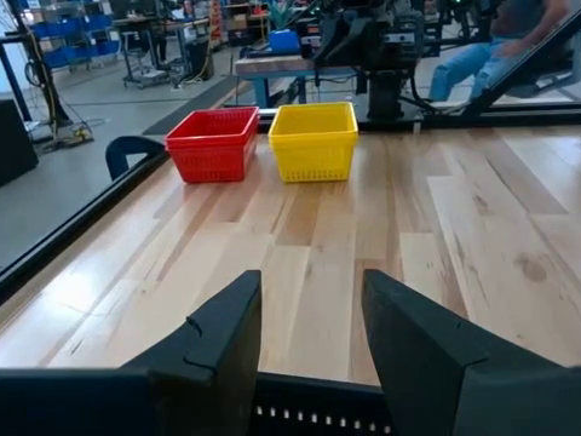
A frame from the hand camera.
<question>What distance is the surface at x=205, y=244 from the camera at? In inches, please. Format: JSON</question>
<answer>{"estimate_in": 16.9}</answer>
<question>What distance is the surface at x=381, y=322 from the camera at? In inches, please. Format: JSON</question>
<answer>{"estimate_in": 3.6}</answer>
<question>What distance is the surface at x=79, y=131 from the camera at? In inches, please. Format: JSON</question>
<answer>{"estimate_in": 150.8}</answer>
